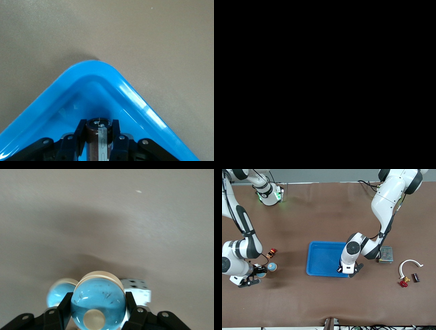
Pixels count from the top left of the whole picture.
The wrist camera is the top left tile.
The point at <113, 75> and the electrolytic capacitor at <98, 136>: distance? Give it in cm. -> 6.2 centimetres
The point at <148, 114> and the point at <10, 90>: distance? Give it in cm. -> 15.9 centimetres
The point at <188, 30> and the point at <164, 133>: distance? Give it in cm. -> 12.8 centimetres
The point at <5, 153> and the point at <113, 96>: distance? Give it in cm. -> 12.9 centimetres
